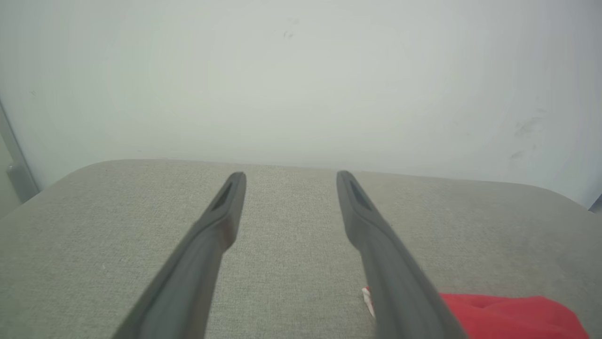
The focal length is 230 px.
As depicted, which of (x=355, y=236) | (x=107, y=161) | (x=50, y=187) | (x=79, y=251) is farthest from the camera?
(x=107, y=161)

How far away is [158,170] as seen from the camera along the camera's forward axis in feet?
1.42

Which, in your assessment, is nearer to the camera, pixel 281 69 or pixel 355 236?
pixel 355 236

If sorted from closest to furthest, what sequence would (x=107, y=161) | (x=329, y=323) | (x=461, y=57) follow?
(x=329, y=323)
(x=107, y=161)
(x=461, y=57)

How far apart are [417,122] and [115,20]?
0.77 meters

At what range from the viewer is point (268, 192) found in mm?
389

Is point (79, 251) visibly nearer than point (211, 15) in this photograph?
Yes

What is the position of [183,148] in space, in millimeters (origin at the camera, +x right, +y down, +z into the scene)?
(-315, -31, 625)

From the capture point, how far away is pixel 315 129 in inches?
24.58

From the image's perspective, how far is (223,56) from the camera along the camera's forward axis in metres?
0.53

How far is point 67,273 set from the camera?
0.22 meters

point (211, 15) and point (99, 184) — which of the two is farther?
point (211, 15)

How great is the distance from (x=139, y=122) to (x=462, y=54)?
0.83 m

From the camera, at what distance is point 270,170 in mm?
465

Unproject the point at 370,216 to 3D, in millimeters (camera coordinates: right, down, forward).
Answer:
(24, 19, 77)

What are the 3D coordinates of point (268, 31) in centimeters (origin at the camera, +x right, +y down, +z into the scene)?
(-7.1, -28.7, 51.7)

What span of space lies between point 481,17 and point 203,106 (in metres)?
0.71

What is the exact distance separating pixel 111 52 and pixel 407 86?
0.71 metres

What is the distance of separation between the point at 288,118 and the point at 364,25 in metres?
0.28

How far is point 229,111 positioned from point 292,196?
0.32m

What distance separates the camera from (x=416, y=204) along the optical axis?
1.304 ft

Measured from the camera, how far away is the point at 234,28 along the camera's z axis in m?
0.51

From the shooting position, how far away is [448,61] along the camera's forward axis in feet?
1.88
